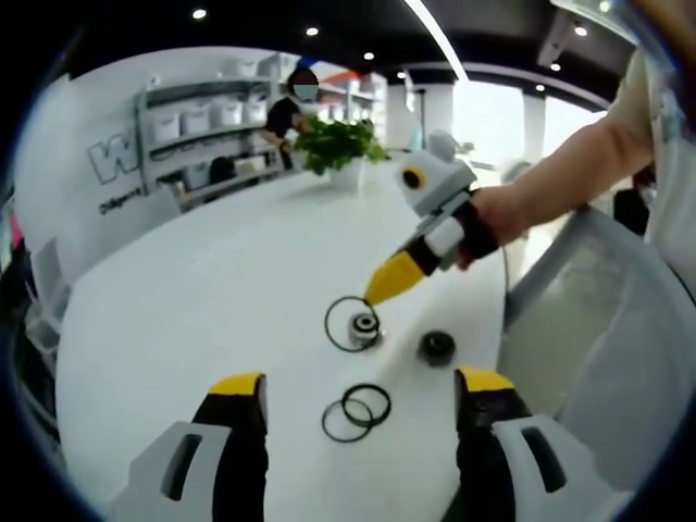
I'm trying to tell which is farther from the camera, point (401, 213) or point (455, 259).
Point (401, 213).
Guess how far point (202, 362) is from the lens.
21.9 centimeters.
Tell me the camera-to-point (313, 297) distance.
32.8 centimeters.
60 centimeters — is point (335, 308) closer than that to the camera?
Yes.
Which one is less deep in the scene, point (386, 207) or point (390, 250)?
Point (390, 250).
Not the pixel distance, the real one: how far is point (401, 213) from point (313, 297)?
39.7 centimeters.
